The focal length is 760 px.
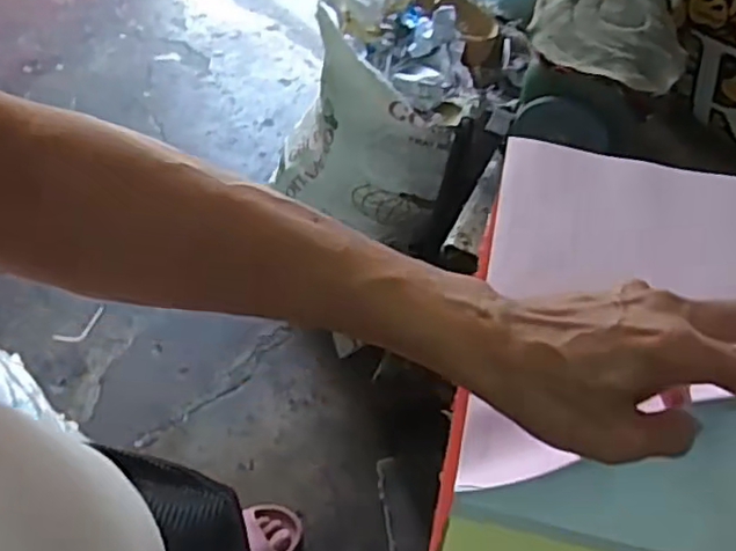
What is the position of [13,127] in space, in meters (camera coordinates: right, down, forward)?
(-0.145, -0.061, 0.312)

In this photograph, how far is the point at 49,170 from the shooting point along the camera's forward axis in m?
0.322

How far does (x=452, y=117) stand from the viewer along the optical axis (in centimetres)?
121.6

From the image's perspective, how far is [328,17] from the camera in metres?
1.218

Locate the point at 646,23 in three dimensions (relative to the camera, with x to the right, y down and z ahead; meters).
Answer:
(0.320, -0.290, 0.860)

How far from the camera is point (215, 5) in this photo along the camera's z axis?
2.463 m

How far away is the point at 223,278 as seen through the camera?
345mm

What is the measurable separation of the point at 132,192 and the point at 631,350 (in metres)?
0.226

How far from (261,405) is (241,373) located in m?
0.099

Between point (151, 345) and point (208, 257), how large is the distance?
1392 millimetres

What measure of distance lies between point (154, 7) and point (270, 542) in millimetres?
1769

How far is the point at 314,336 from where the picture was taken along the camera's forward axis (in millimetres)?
1635

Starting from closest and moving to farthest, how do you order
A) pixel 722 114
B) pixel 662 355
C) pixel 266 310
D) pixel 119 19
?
pixel 662 355 → pixel 266 310 → pixel 722 114 → pixel 119 19

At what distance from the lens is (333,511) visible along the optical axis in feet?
4.763

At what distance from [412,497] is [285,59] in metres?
1.398

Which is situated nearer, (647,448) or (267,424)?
(647,448)

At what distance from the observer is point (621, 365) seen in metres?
0.322

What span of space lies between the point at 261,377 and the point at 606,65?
3.415 feet

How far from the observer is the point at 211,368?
1642 millimetres

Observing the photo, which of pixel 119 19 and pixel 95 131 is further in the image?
pixel 119 19

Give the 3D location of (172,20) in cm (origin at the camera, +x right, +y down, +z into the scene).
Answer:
(-61.4, -80.2, 237.0)

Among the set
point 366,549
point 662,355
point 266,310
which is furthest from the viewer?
point 366,549
